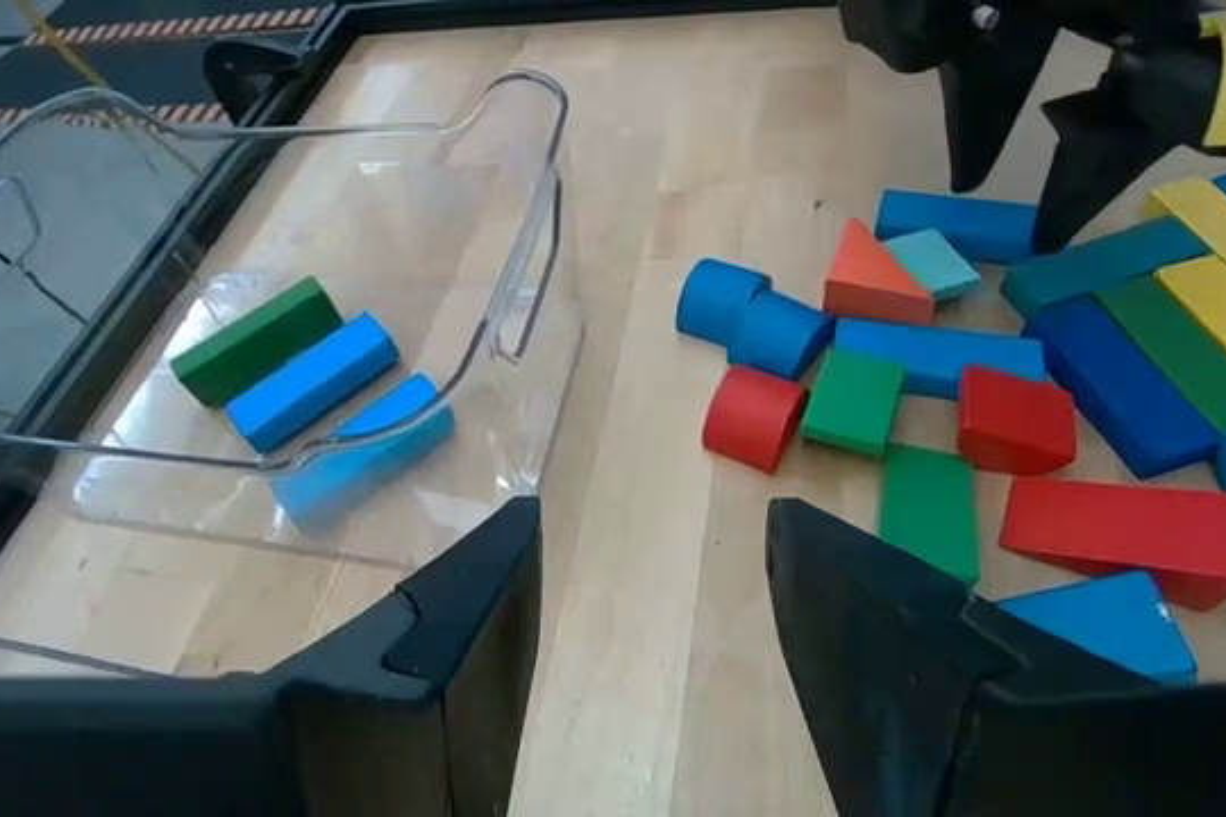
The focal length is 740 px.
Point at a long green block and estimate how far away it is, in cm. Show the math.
Location: (234, 359)
Opposite edges: (190, 387), (326, 297)
Apparent size = sqrt((326 - 190)^2 + (387 - 297)^2) = 163 px
Actual size ≈ 7.3 cm
Distance from the camera = focal length * actual size / apparent size = 740 * 7.3 / 163 = 33.1 cm
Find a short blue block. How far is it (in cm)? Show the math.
Location: (287, 400)
Opposite edges: (241, 432), (385, 333)
Apparent size = sqrt((385 - 241)^2 + (432 - 333)^2) = 175 px
Actual size ≈ 7.3 cm
Distance from the camera = focal length * actual size / apparent size = 740 * 7.3 / 175 = 30.9 cm
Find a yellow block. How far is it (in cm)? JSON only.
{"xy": [1213, 293], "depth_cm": 27.1}
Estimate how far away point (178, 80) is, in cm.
244.6
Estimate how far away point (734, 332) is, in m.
0.30
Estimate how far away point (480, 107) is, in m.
0.44
